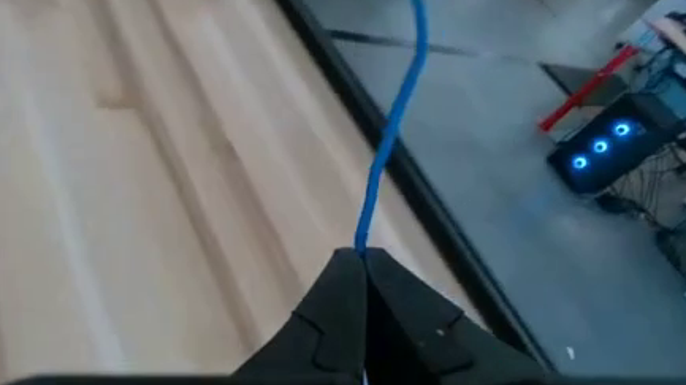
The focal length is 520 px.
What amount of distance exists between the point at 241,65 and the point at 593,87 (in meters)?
2.82

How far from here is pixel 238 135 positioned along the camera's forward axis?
388mm

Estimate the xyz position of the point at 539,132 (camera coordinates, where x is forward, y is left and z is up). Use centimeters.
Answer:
(283.4, -106.4, 32.9)

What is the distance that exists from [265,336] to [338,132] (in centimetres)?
21.6

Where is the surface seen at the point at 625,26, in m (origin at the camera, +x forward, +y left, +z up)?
(5.350, -2.886, 1.709)

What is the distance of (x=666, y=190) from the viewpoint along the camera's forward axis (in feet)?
10.54

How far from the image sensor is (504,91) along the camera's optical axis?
294.5 centimetres

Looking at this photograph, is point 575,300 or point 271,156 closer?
point 271,156

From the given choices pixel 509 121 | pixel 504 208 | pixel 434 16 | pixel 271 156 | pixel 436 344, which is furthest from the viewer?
pixel 434 16

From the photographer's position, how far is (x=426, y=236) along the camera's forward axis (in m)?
0.43

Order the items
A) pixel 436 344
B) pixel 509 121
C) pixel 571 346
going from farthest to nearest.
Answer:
pixel 509 121 > pixel 571 346 > pixel 436 344

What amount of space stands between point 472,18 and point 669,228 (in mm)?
1731

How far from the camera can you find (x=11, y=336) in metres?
0.23

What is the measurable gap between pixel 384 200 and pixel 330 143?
0.07m

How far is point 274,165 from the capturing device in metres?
0.39

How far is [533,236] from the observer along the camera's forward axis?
2146mm

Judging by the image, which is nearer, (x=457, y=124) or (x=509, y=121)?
(x=457, y=124)

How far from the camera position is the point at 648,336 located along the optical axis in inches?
84.91

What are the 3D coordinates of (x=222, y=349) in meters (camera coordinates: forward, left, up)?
(0.278, 0.067, -0.086)

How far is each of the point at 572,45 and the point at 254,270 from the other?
15.170 ft

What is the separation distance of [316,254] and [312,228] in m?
0.02

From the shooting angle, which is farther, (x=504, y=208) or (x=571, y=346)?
(x=504, y=208)

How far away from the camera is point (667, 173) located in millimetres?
3348
